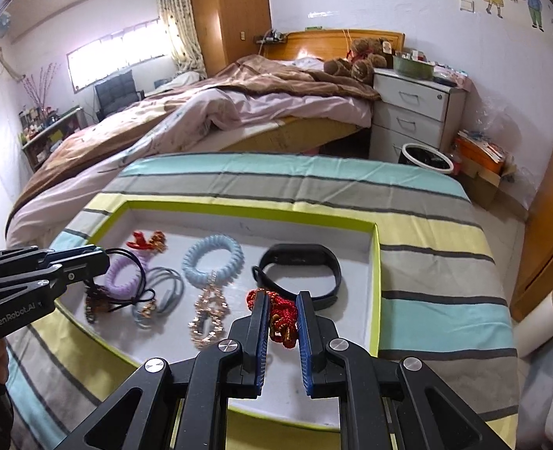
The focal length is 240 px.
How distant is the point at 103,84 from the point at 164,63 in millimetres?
769

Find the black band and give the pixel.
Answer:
[302,268]

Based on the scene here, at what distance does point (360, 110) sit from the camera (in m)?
0.98

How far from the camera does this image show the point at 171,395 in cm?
5.8

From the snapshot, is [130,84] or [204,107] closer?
[204,107]

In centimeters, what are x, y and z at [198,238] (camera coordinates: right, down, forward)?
(-7.8, 1.3, 23.1)

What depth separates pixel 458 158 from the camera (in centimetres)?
92.5

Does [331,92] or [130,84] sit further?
[130,84]

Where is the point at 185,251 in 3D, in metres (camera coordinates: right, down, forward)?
(-0.087, 0.025, 0.219)

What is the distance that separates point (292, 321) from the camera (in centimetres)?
11.2

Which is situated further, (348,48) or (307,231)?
(348,48)

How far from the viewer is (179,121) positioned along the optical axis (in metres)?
0.64

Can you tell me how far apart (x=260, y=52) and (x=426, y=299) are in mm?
2544

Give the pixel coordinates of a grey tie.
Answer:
[165,285]

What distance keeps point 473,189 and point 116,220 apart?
1.46 metres

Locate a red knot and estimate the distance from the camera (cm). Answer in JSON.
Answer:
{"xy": [278, 315], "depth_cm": 11.9}

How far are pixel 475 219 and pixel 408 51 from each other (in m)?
1.45

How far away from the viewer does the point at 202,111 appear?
0.68 meters

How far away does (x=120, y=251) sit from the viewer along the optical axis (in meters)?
0.21

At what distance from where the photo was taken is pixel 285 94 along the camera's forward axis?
909mm
